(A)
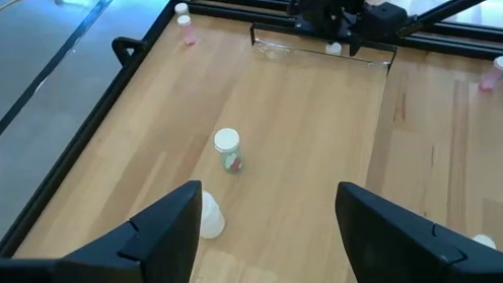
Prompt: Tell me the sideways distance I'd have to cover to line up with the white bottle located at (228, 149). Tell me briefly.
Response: 2 cm left.

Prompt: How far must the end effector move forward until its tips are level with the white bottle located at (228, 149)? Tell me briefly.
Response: Roughly 22 cm.

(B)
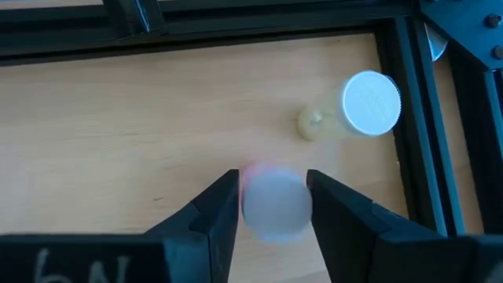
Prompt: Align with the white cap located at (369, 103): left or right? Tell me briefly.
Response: Looks like right.

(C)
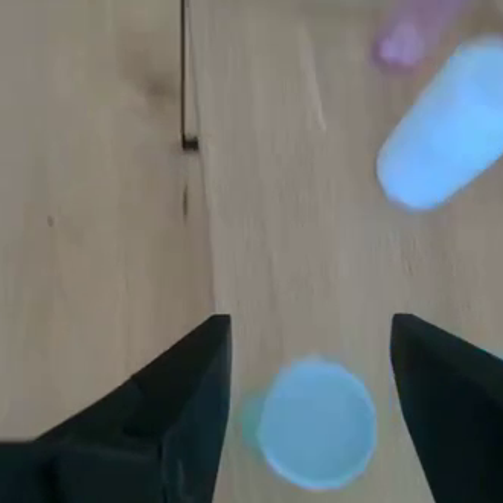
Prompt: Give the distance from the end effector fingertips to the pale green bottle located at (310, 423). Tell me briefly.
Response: I estimate 2 cm.

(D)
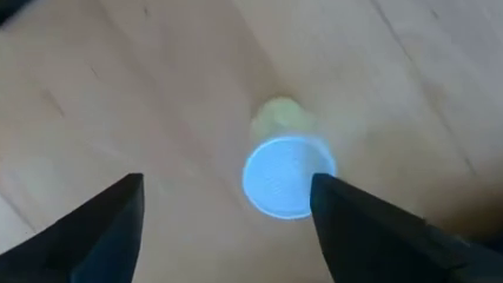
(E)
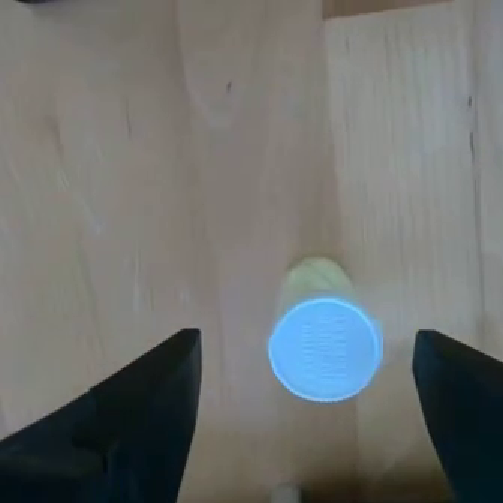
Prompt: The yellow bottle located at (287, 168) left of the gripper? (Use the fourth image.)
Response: No

